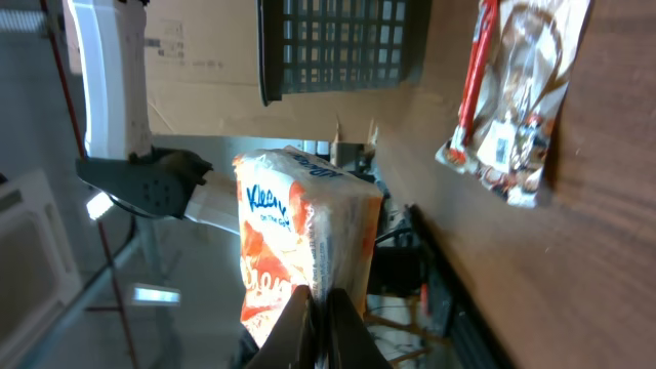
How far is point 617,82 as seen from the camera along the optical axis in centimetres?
22.1

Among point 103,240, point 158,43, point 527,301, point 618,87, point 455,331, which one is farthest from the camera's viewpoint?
point 103,240

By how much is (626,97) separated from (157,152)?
0.448 m

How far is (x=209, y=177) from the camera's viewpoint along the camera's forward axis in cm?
40.8

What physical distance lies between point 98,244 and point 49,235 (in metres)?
0.616

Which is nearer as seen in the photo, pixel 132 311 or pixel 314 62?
pixel 314 62

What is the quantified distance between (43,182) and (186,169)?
2825 millimetres

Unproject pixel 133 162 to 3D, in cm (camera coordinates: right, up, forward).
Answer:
(-21.7, 2.3, 37.5)

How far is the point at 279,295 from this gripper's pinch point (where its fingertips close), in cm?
3.0

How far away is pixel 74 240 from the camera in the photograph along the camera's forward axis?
9.167 feet

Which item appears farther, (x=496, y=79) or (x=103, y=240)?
(x=103, y=240)

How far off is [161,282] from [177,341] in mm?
774

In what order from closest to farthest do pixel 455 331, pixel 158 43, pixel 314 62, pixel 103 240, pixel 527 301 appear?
pixel 527 301 < pixel 455 331 < pixel 314 62 < pixel 158 43 < pixel 103 240

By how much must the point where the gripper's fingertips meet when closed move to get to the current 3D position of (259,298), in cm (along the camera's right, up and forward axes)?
(-2.5, -1.0, 3.3)

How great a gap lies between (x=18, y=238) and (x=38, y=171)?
48.6 cm

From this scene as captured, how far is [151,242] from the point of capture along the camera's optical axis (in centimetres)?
360.8

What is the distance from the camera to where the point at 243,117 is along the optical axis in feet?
2.855

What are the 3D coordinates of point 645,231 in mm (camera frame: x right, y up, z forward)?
(192, -29, 198)

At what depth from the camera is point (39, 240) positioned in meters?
2.430

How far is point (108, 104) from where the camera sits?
13.61 inches

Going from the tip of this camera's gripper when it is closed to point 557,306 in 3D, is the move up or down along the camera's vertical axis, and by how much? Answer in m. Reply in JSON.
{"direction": "down", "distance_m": 0.064}

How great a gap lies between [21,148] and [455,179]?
2919 mm

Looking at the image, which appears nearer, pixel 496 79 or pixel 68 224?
pixel 496 79

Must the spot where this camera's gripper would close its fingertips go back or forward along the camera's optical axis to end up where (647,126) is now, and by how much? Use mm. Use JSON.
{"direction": "forward", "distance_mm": 107}

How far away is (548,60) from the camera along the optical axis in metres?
0.262

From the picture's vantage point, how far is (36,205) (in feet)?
7.852

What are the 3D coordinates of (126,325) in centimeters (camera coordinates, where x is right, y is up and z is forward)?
(-219.0, -157.3, 363.6)
